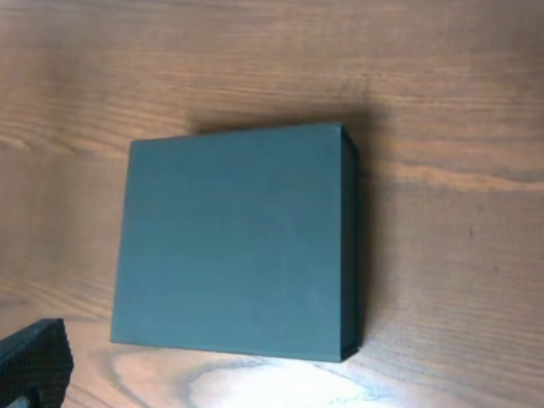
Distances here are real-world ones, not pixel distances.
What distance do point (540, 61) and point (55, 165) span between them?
0.545 m

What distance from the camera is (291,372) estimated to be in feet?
1.392

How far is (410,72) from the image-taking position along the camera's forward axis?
1.431ft

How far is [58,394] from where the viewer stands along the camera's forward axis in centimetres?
9.3

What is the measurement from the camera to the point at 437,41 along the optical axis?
433mm

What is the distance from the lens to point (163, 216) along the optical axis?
0.406m

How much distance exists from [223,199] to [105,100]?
0.275m

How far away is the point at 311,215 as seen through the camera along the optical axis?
0.358 metres

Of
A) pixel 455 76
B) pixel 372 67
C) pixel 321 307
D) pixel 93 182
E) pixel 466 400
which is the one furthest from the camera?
pixel 93 182

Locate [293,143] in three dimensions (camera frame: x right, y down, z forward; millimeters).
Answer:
(18, -50, 375)

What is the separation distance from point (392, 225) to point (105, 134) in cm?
35.7

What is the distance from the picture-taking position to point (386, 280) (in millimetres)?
408

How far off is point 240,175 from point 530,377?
281 mm

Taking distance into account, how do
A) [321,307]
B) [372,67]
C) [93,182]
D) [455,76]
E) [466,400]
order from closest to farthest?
[321,307] < [466,400] < [455,76] < [372,67] < [93,182]

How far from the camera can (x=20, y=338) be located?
0.084 m

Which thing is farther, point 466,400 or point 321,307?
point 466,400

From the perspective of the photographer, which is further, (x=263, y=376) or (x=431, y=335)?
(x=263, y=376)

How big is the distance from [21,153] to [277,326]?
0.444 meters

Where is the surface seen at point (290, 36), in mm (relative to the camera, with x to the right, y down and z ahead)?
(20, -183, 493)

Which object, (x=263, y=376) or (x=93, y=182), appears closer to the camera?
(x=263, y=376)

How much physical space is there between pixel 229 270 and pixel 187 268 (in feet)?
0.128

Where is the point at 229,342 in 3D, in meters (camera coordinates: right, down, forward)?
(-0.033, 0.108, 0.361)

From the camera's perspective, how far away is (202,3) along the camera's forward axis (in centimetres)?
54.4
